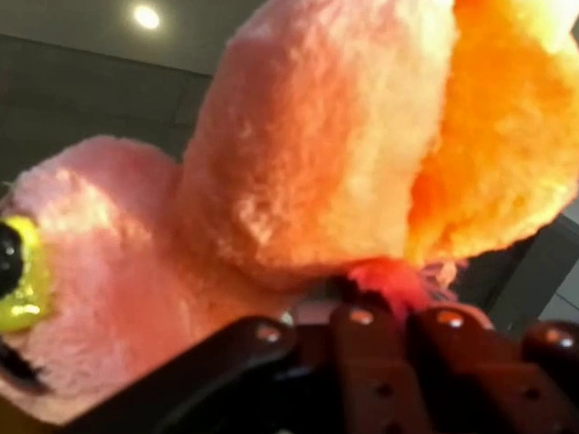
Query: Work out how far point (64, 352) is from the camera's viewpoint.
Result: 6.3 in.
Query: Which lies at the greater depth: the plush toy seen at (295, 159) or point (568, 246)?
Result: Point (568, 246).
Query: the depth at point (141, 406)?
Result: 3.9 in.
